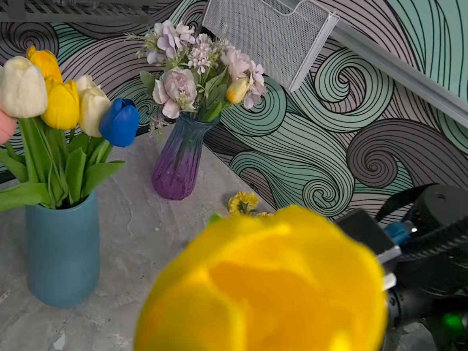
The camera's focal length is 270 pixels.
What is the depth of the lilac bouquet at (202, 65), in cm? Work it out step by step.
Actual size ~ 18.2 cm
Opposite edges: (145, 86), (242, 52)
Size in pixels = sqrt((242 - 145)**2 + (86 - 52)**2) = 103 px
Distance = focal length * actual size / size in pixels = 270 * 18.2 / 103 = 47.7 cm
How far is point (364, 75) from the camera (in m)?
0.570
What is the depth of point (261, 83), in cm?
51.8
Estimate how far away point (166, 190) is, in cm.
62.5
